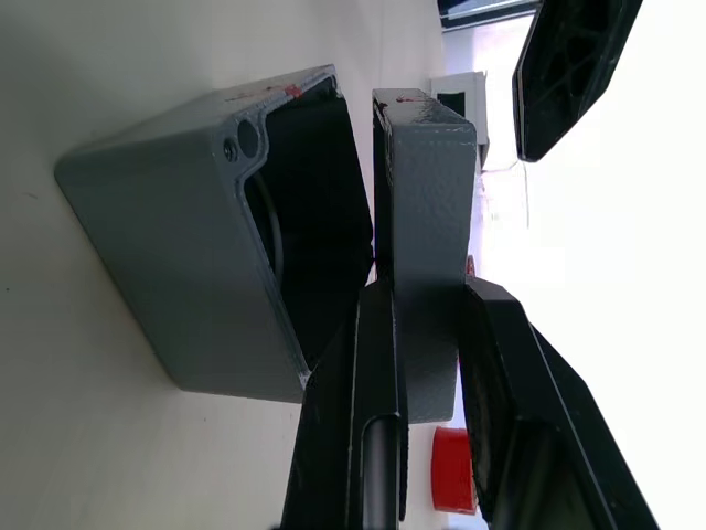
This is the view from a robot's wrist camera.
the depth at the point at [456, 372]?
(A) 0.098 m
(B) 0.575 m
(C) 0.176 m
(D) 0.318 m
A
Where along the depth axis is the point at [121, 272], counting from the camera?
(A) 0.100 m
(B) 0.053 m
A
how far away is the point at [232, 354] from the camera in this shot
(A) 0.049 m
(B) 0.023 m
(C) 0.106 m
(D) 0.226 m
C
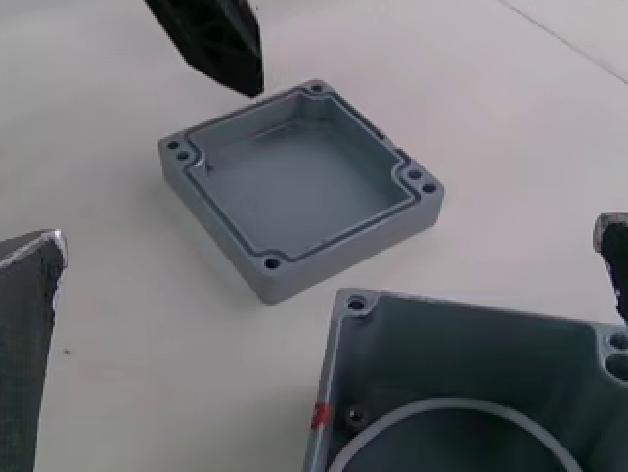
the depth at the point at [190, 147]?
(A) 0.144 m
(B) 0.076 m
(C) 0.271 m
C
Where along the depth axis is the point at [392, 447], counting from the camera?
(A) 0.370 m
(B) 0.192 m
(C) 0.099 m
B
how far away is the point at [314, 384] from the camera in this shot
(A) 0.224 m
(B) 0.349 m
A
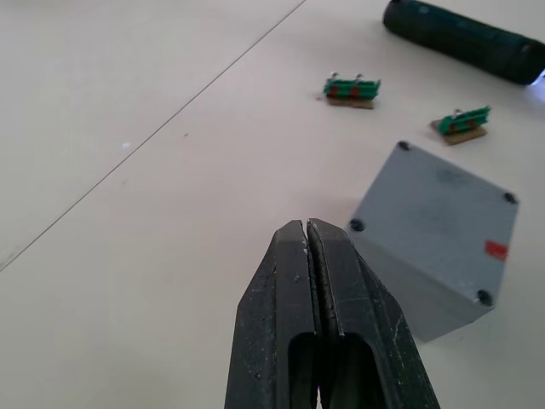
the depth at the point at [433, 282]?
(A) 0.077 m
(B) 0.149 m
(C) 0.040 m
B
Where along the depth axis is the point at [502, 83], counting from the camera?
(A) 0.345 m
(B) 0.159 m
A
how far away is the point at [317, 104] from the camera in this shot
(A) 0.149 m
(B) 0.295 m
B
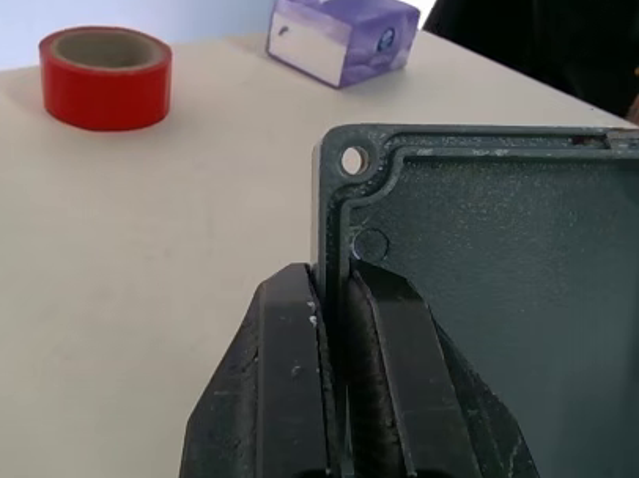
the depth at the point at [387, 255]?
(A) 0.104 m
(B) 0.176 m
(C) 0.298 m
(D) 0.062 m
A
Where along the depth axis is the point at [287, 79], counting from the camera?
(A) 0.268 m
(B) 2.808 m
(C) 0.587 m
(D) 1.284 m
C
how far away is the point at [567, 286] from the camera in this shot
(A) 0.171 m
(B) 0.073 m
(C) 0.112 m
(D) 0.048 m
C
